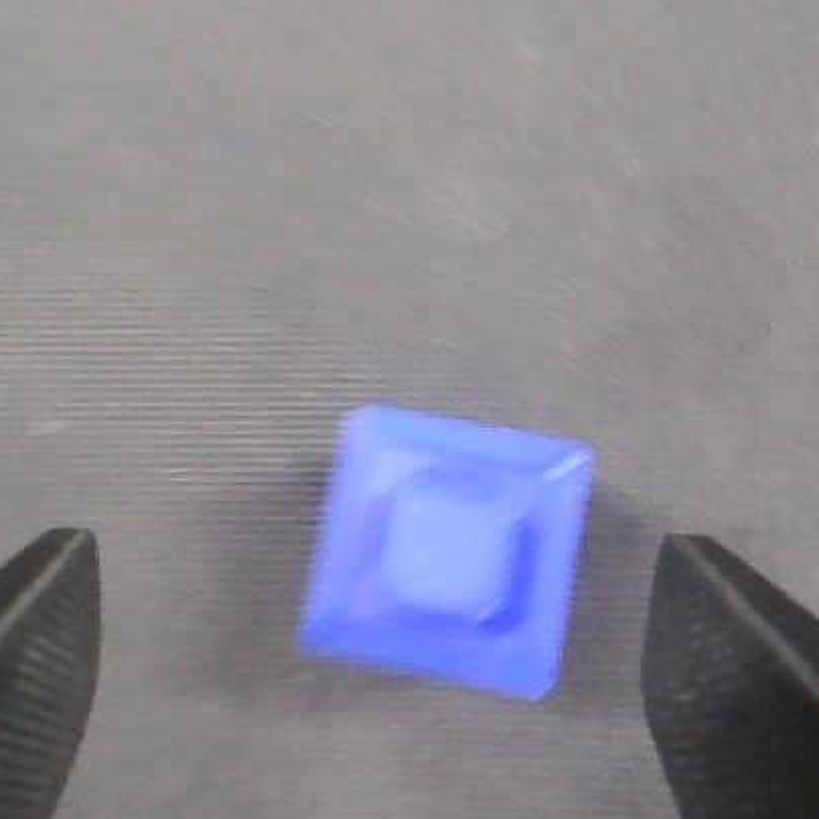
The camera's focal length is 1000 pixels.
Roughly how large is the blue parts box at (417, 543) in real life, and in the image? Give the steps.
True span ≈ 4.9 cm
Edges: (323, 525), (572, 573)
Apparent span = √((572 - 323)² + (573 - 525)²) = 254 px
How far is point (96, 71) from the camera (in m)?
0.292
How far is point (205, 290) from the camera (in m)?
0.277
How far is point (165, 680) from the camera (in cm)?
25.8
